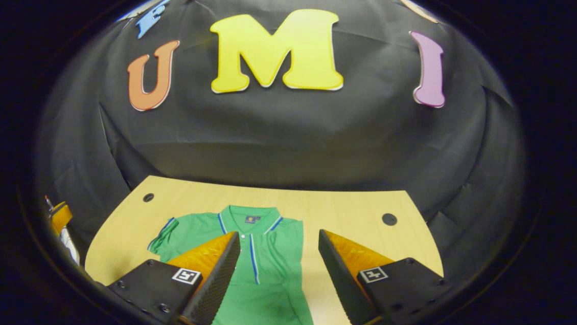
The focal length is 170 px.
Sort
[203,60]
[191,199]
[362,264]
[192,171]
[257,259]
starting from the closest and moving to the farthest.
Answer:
[362,264]
[257,259]
[203,60]
[191,199]
[192,171]

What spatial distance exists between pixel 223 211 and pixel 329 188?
1.189 ft

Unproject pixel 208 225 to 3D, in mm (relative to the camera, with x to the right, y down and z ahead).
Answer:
(-224, 203, 392)

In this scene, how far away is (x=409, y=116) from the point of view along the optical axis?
14.74 inches

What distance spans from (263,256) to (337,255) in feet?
0.925

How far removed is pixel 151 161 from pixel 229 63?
1.848ft

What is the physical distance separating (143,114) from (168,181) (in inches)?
13.44

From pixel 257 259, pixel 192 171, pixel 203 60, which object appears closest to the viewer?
pixel 257 259

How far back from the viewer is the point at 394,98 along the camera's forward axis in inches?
13.96

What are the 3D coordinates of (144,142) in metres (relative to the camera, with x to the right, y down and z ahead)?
(-0.559, -0.097, 0.452)

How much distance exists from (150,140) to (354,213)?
76.8 centimetres

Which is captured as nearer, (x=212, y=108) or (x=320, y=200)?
(x=212, y=108)

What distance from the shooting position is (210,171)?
1.824ft

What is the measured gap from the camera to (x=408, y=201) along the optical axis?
458 mm

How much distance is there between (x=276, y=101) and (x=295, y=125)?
88 millimetres

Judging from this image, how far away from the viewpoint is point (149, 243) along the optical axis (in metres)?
0.277

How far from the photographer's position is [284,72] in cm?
36.1

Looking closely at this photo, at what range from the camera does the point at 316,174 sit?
52.6cm

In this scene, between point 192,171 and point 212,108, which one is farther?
point 192,171

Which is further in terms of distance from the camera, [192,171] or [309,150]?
[192,171]

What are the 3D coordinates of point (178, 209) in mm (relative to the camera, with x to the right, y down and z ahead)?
(-361, 172, 432)

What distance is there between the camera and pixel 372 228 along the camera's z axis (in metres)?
0.377

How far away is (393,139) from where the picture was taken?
0.424 m
